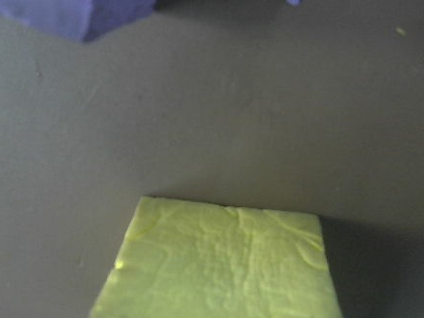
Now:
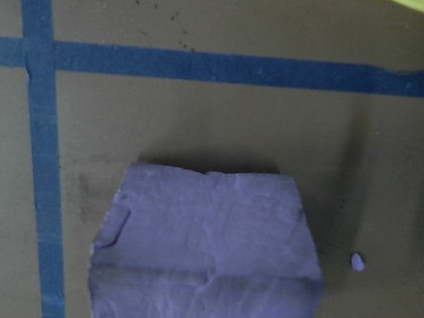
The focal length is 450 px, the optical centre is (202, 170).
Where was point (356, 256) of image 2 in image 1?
out of view
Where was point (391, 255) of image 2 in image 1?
out of view
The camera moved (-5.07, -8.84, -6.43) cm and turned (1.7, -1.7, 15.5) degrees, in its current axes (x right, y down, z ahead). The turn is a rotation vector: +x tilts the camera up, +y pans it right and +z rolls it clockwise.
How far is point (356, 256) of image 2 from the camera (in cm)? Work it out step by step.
In image 1: out of view, so can't triangulate
Depth by eye: about 18.4 cm
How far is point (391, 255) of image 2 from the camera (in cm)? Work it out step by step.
In image 1: out of view, so can't triangulate
Depth by eye: about 18.5 cm
